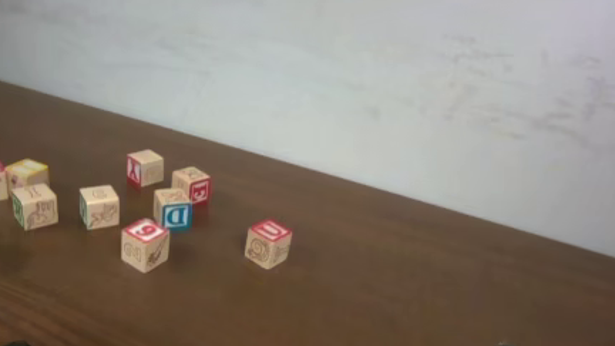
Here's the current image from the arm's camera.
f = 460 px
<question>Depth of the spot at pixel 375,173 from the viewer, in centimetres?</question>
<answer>64.5 cm.</answer>
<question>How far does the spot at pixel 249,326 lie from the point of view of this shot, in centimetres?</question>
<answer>The spot at pixel 249,326 sits about 34.8 cm away.</answer>
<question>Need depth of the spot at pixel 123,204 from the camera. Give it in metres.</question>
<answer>Maybe 0.468 m.</answer>
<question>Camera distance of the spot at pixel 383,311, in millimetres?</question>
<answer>Depth: 404 mm.</answer>
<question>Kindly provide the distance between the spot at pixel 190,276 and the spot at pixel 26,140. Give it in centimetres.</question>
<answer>I'd say 33.4 cm.</answer>
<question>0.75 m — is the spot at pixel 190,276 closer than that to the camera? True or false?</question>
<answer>true</answer>
